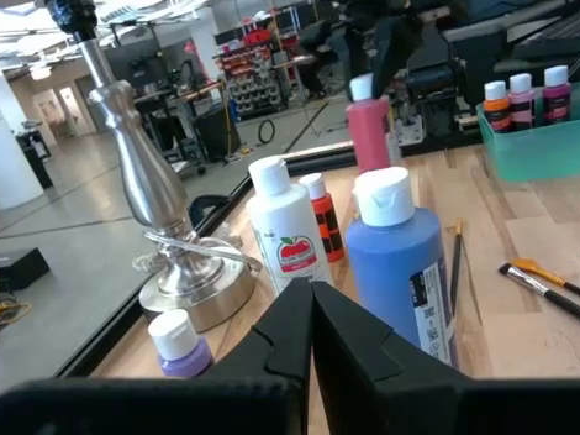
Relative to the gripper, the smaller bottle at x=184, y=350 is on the left.
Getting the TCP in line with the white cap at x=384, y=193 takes 4.7cm right and 0.0cm up.
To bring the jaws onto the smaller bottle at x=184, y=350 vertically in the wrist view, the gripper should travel 13.9cm down.
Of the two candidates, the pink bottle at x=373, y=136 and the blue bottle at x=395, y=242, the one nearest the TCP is the blue bottle.
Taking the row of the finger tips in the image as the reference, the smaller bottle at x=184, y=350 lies below it.
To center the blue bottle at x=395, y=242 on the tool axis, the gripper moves 5.3cm right and 2.4cm down.
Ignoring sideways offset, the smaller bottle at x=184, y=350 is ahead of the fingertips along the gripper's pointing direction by 15.9cm.
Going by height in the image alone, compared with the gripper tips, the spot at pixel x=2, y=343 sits lower.
